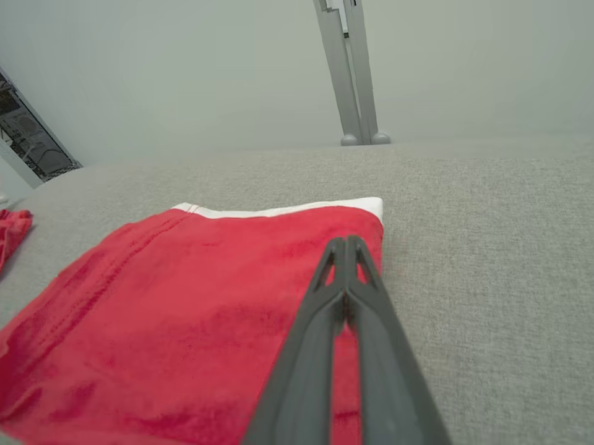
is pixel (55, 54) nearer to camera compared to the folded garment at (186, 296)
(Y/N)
N
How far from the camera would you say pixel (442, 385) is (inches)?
5.2 inches or so.
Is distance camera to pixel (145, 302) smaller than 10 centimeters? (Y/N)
N
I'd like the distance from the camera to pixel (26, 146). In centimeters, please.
It's roughly 160.6 centimeters from the lens.
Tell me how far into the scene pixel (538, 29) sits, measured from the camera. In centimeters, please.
It's roughly 40.1 centimeters from the lens.
